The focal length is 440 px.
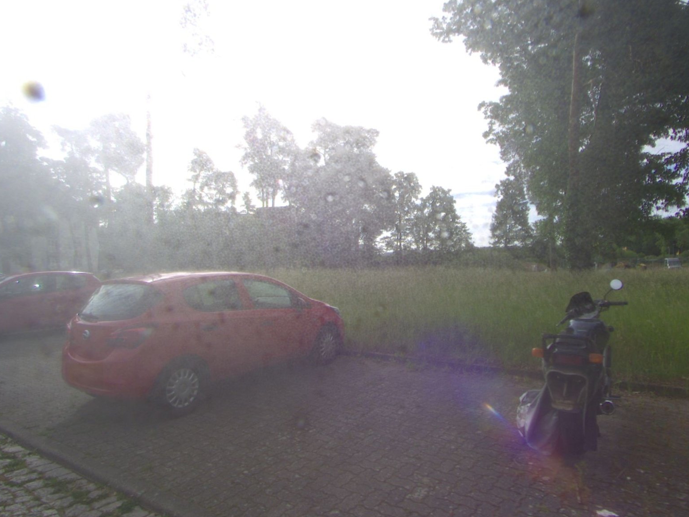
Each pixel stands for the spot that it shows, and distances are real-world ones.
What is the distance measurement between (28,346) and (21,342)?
654mm

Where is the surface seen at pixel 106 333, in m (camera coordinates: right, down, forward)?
(-2.42, 0.74, 4.59)

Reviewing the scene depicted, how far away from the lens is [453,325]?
720 cm

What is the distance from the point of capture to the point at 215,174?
76833mm

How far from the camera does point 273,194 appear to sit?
58.3 metres

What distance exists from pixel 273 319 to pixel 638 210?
1828 centimetres

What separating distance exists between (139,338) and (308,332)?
241 centimetres

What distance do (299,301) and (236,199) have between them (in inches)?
2754

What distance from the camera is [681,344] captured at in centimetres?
537

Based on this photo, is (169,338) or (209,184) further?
(209,184)

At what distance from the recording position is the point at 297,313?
20.3 feet

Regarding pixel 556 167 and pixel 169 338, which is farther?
pixel 556 167

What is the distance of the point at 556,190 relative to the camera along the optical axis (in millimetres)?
24288

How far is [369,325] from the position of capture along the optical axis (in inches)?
311

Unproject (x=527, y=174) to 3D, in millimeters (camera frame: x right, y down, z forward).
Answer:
(19344, -8504, 45373)

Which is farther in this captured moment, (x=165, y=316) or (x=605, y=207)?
(x=605, y=207)

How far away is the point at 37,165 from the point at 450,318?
195ft

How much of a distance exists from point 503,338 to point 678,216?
2378cm

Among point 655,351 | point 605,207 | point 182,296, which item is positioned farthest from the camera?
point 605,207

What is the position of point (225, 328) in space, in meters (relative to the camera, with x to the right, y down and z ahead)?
(-1.38, 0.79, 5.15)

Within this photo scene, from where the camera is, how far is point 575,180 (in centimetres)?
2160

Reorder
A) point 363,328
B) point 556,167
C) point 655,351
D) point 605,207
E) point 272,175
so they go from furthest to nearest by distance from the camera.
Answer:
point 272,175 > point 556,167 > point 605,207 > point 363,328 > point 655,351

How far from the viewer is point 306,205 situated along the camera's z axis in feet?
244
